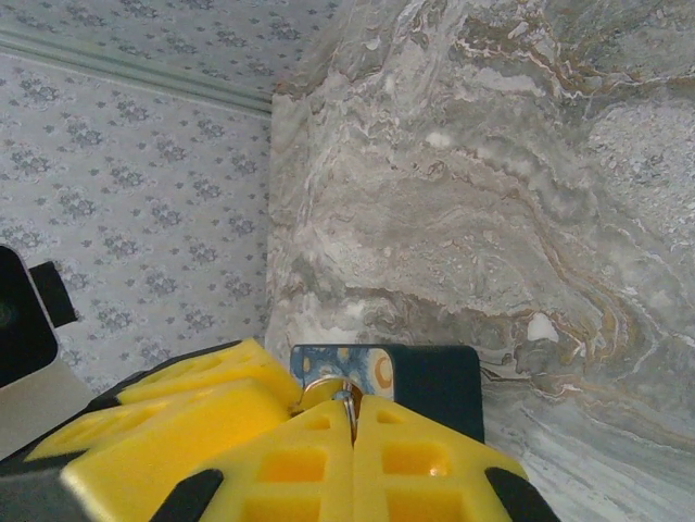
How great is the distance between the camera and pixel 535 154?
0.273 meters

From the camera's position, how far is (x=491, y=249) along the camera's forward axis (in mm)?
299

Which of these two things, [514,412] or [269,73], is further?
[269,73]

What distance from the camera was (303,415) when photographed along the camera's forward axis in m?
0.082

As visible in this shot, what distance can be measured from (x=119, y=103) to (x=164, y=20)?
170 millimetres

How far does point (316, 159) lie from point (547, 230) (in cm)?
37.5

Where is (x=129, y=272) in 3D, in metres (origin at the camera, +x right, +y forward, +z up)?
(-0.353, 0.680, -0.018)

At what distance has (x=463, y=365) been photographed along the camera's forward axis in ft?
0.959

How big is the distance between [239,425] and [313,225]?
1.615 feet

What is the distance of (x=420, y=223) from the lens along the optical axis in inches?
14.63

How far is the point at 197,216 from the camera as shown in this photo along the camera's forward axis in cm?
74.4

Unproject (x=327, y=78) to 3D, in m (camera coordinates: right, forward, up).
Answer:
(-0.029, 0.566, 0.244)

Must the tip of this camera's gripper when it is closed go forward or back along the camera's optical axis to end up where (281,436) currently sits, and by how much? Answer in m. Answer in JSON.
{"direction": "back", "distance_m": 0.019}

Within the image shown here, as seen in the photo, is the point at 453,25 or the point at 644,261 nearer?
the point at 644,261

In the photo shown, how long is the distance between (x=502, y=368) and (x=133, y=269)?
0.606 meters

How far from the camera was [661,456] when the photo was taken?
0.199 metres

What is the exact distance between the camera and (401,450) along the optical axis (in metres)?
0.072

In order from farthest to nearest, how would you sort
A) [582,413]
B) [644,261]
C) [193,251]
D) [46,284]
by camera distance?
[193,251] > [582,413] > [644,261] > [46,284]

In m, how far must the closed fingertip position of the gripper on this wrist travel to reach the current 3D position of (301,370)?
0.300

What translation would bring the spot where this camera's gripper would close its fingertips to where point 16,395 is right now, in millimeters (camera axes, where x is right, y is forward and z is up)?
(-102, 34, -5)

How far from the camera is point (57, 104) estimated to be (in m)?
0.656

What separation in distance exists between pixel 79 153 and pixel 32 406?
0.662 metres

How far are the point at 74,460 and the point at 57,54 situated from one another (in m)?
0.786

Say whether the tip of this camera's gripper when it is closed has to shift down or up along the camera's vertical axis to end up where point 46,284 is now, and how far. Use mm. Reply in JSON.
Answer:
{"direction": "up", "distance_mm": 28}

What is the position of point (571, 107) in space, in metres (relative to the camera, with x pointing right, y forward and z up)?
(0.134, 0.253, 0.093)

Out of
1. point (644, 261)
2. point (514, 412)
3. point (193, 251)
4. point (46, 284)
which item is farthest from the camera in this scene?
point (193, 251)

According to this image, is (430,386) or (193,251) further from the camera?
(193,251)
